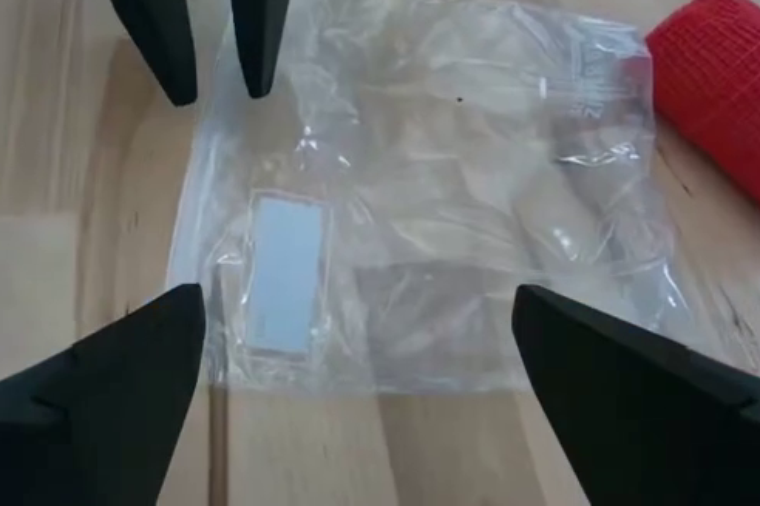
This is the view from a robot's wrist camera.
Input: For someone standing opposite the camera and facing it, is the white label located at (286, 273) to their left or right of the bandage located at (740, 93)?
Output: right
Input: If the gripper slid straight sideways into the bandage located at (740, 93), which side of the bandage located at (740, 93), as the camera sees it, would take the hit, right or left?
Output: left
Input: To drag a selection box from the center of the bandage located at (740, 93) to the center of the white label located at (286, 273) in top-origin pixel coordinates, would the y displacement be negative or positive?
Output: positive
